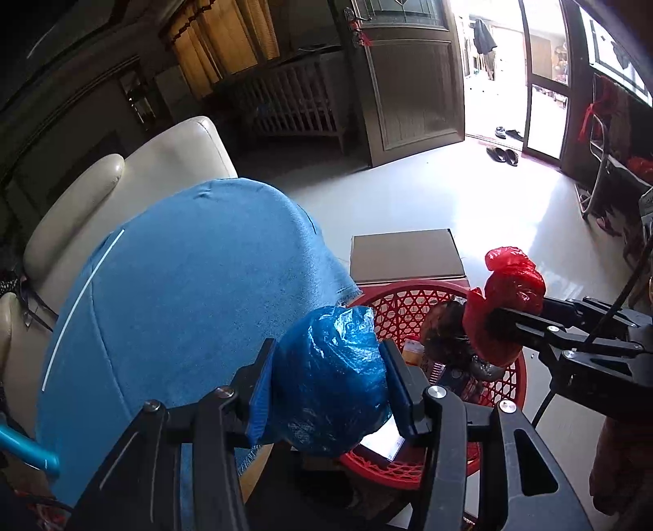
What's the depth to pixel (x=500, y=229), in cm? 104.3
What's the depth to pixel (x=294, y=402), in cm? 9.0
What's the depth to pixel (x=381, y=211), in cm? 129.8
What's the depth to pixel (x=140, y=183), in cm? 62.4
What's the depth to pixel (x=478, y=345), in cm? 14.6
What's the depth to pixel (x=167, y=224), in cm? 49.3
